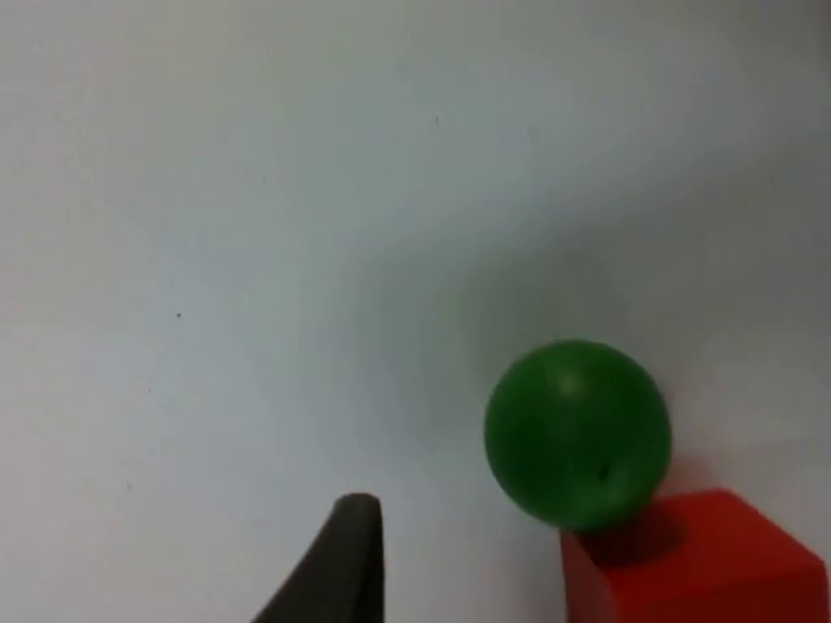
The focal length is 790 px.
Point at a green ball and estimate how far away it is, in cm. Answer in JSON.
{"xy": [578, 434], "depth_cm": 17.8}
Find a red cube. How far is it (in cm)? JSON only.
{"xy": [694, 565], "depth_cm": 18.3}
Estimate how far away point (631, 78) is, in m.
0.211
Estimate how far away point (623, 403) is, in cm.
18.2
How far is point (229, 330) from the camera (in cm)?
20.9
